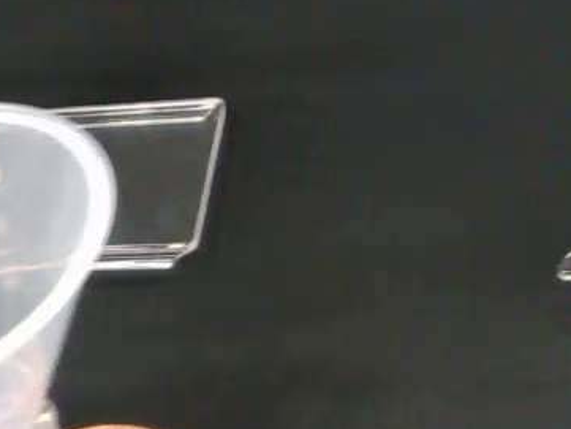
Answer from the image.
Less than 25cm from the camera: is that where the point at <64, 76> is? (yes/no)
no
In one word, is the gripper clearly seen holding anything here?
Unclear
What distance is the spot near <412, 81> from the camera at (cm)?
It's roughly 44.4cm from the lens.
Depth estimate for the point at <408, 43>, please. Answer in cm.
Roughly 46.5cm.
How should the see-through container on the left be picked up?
Grip it gently and keep it upright, since thin-looking walls could flex if squeezed.
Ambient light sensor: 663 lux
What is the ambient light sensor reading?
663 lux
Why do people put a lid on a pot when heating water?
A lid traps heat and steam, so the water boils sooner.
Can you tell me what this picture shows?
A translucent round-rimmed container sits at the left in front of a clear, flat, rectangular object on a dark surface, with small bits of other things at the edges.
